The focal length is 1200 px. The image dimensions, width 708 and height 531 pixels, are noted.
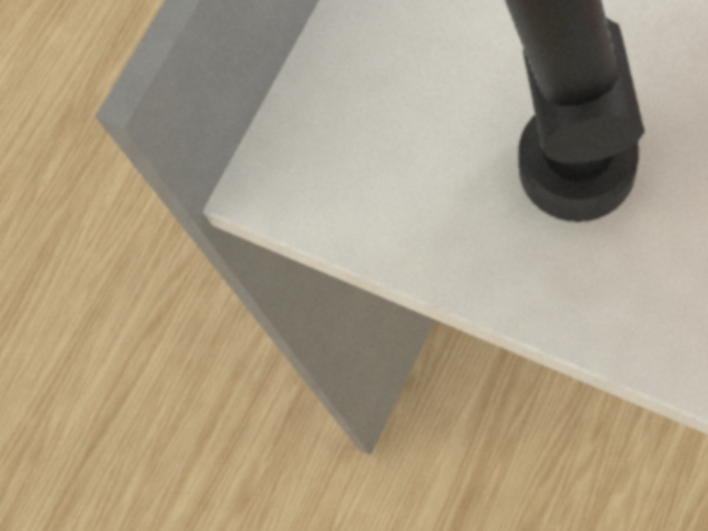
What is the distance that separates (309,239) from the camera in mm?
836

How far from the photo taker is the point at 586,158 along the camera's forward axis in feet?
2.372

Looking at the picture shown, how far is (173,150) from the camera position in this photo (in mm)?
775

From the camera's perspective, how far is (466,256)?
0.815 m

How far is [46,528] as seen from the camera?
1764 mm

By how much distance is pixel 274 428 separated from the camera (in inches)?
69.34

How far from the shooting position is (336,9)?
0.893 metres

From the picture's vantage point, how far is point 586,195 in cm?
77.9
